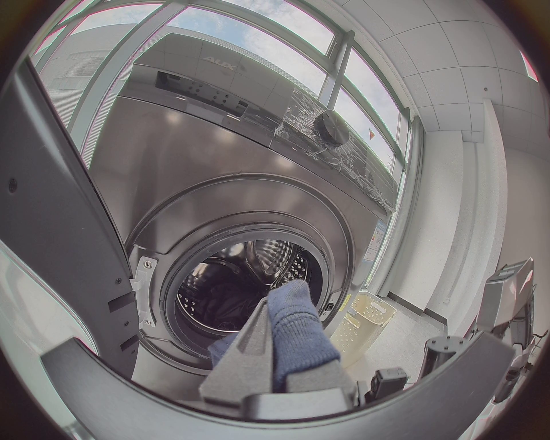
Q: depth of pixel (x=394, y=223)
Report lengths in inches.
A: 66.6in.
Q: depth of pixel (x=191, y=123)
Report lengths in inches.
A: 5.3in.
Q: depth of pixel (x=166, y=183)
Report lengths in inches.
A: 5.6in.
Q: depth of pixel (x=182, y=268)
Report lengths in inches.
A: 6.7in.
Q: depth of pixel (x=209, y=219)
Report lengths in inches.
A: 6.9in.
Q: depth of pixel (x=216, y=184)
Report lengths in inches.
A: 6.6in.
